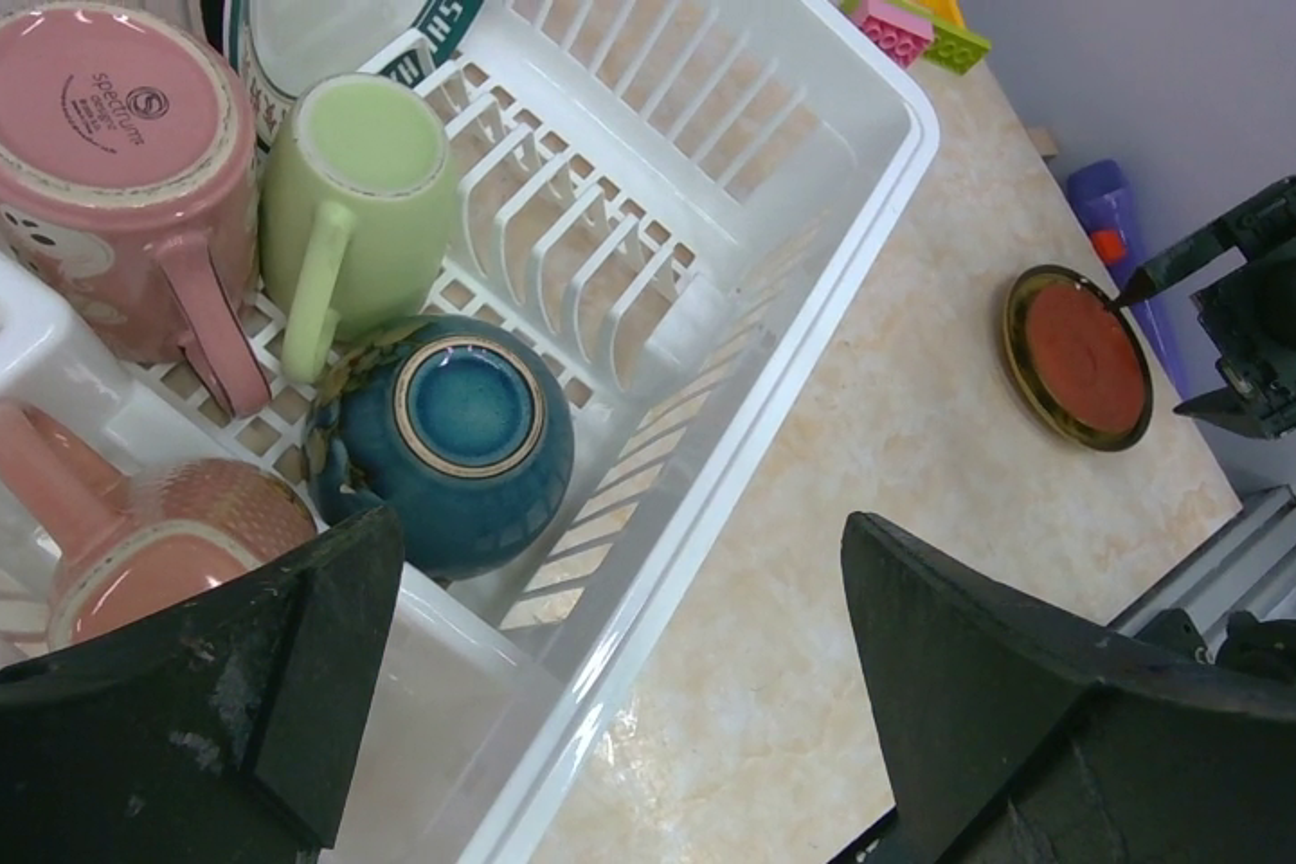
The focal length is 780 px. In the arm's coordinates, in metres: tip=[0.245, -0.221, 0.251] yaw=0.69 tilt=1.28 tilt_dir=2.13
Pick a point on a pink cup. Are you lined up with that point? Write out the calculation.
Pink cup: at (90, 99)
Going straight down, the gripper lands at: (466, 624)
Offset right in the picture ≈ -0.139 m
Offset up in the picture ≈ 0.151 m
Picture right, in the arm's axes = (cos(yaw), sin(yaw)) = (cos(0.69), sin(0.69)) = (0.771, 0.637)
Picture up, in the arm's axes = (-sin(yaw), cos(yaw)) = (-0.637, 0.771)
Move = offset right × picture right + offset up × picture up = -0.139 × (0.771, 0.637) + 0.151 × (-0.637, 0.771) = (-0.203, 0.028) m
Target = tip + move = (0.245, -0.221) + (-0.203, 0.028) = (0.042, -0.193) m
Length of the move = √((-0.203)² + 0.028²) = 0.205 m
Lined up (within 0.02 m)? 0.205 ≥ 0.02, so no
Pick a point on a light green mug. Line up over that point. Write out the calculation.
Light green mug: at (362, 207)
Going straight down, the gripper lands at: (466, 624)
Offset right in the picture ≈ -0.052 m
Offset up in the picture ≈ 0.144 m
Picture right, in the arm's axes = (cos(yaw), sin(yaw)) = (cos(0.69), sin(0.69)) = (0.771, 0.637)
Picture up, in the arm's axes = (-sin(yaw), cos(yaw)) = (-0.637, 0.771)
Move = offset right × picture right + offset up × picture up = -0.052 × (0.771, 0.637) + 0.144 × (-0.637, 0.771) = (-0.132, 0.078) m
Target = tip + move = (0.245, -0.221) + (-0.132, 0.078) = (0.113, -0.143) m
Length of the move = √((-0.132)² + 0.078²) = 0.153 m
Lined up before the move (within 0.02 m)? 0.153 ≥ 0.02, so no
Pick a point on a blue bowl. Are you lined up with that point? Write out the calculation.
Blue bowl: at (441, 436)
Going straight down, the gripper lands at: (466, 624)
Offset right in the picture ≈ -0.011 m
Offset up in the picture ≈ 0.074 m
Picture right, in the arm's axes = (cos(yaw), sin(yaw)) = (cos(0.69), sin(0.69)) = (0.771, 0.637)
Picture up, in the arm's axes = (-sin(yaw), cos(yaw)) = (-0.637, 0.771)
Move = offset right × picture right + offset up × picture up = -0.011 × (0.771, 0.637) + 0.074 × (-0.637, 0.771) = (-0.056, 0.050) m
Target = tip + move = (0.245, -0.221) + (-0.056, 0.050) = (0.189, -0.171) m
Length of the move = √((-0.056)² + 0.050²) = 0.075 m
Lined up (within 0.02 m)? 0.075 ≥ 0.02, so no
